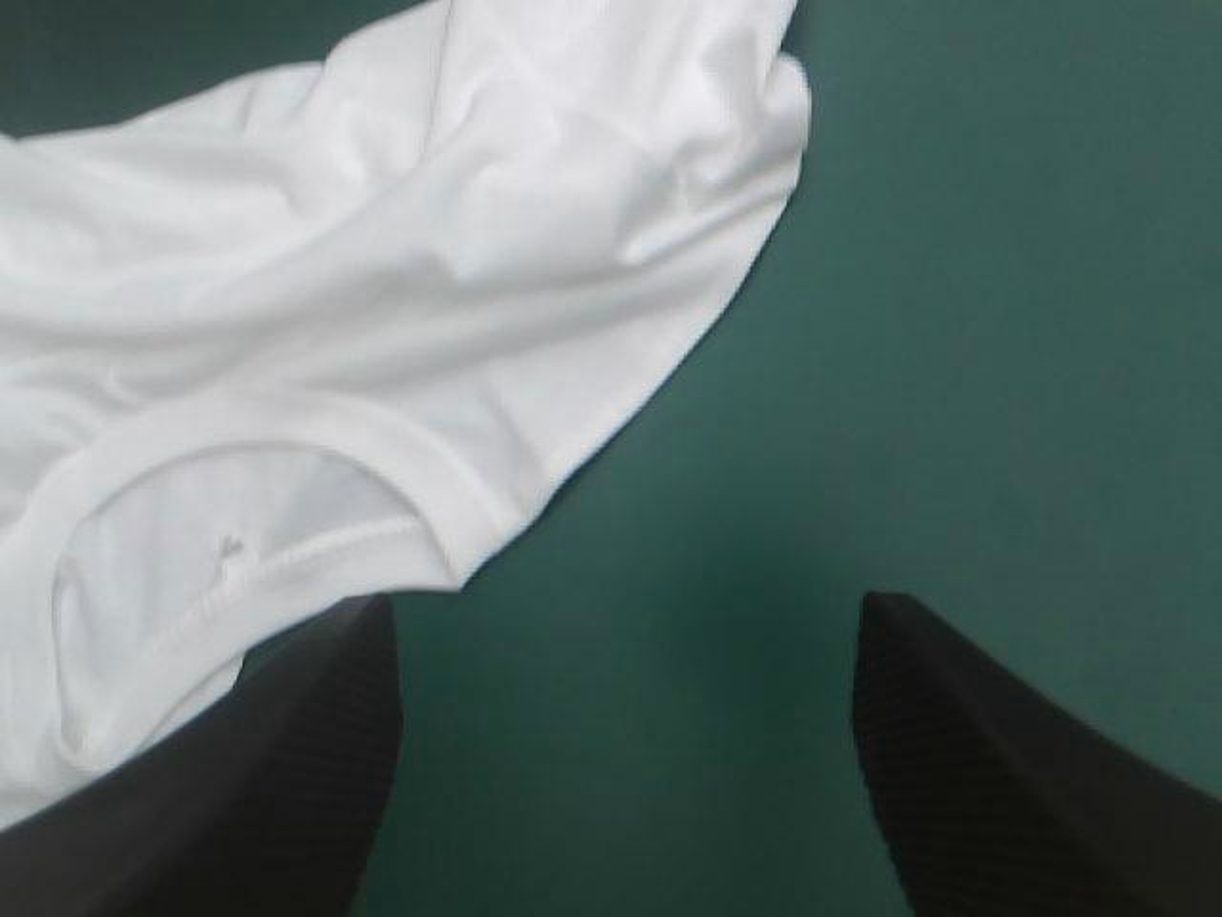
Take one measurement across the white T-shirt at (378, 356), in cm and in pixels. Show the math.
Physical size ≈ 22.1 cm
Opposite edges: (288, 66), (452, 589)
Size in pixels = √((452 - 288)² + (589 - 66)²) = 548 px
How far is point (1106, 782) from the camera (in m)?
0.077
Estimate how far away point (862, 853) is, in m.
0.307
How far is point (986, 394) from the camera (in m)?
0.324
